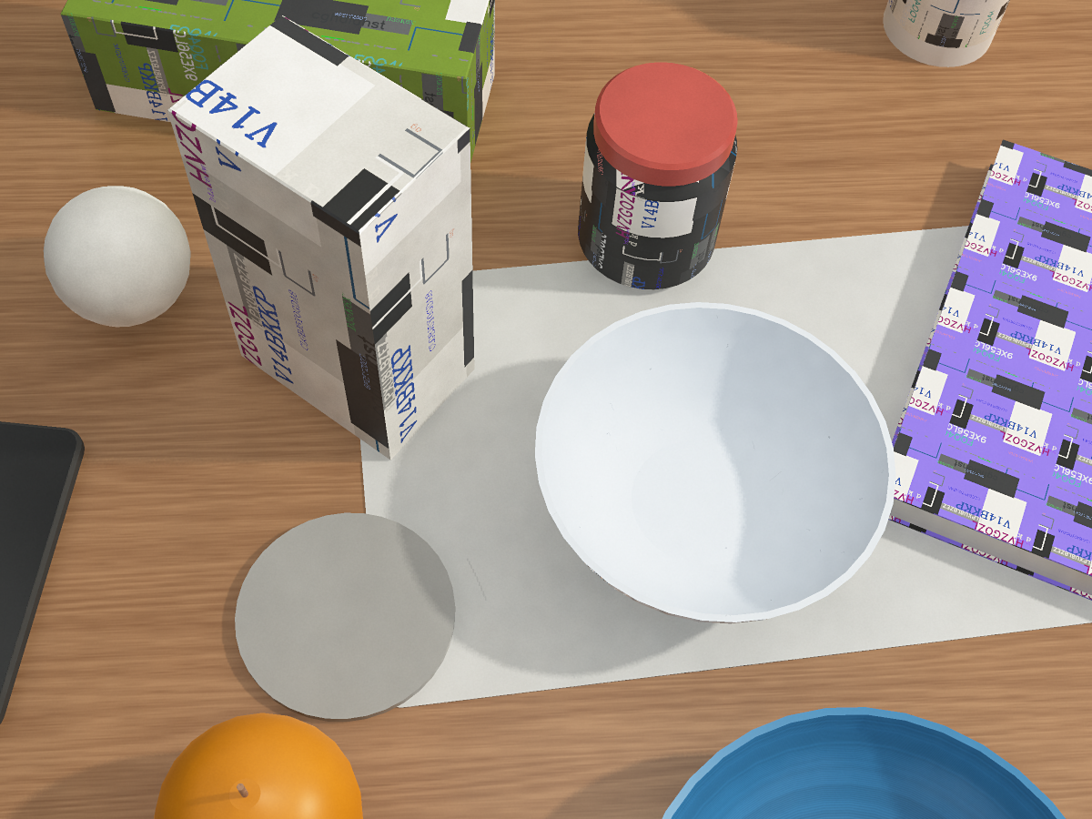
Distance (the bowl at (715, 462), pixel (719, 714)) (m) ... 0.12
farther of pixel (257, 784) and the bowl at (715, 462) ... bowl at (715, 462)
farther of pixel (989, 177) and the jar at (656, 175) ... pixel (989, 177)
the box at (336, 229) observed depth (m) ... 0.48
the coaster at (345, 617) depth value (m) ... 0.58
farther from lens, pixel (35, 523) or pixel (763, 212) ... pixel (763, 212)
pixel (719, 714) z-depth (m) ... 0.57
